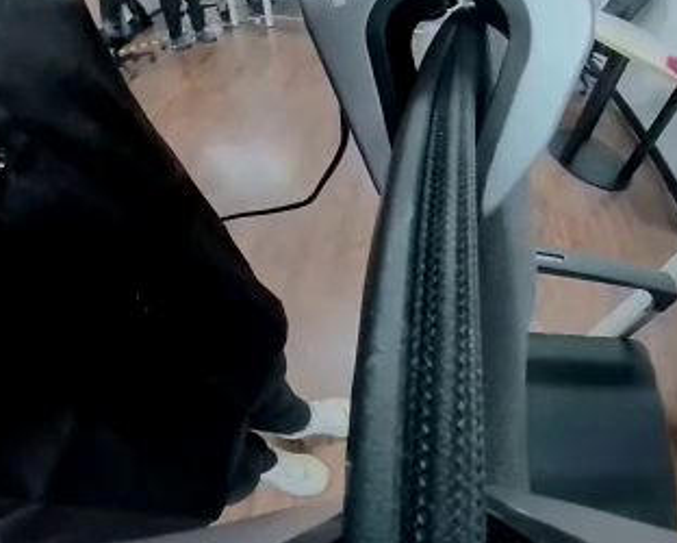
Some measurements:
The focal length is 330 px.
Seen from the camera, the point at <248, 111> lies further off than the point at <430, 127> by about 2.01 m.
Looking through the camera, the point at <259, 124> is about 2.00 m away.
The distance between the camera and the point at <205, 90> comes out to 2.37 m.
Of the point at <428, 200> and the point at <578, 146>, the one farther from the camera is the point at <578, 146>.
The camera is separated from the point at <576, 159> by 1.60 m.
